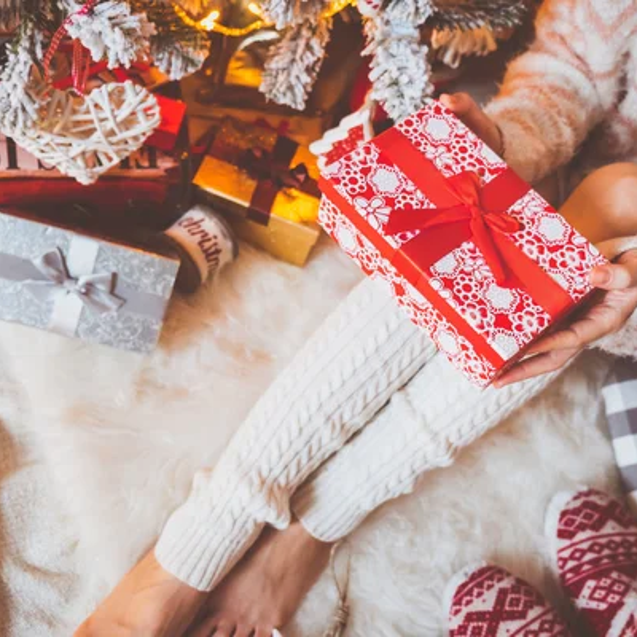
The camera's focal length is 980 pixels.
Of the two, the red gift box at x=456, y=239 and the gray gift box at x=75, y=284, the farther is the gray gift box.
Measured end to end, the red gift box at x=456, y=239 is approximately 20.6cm.
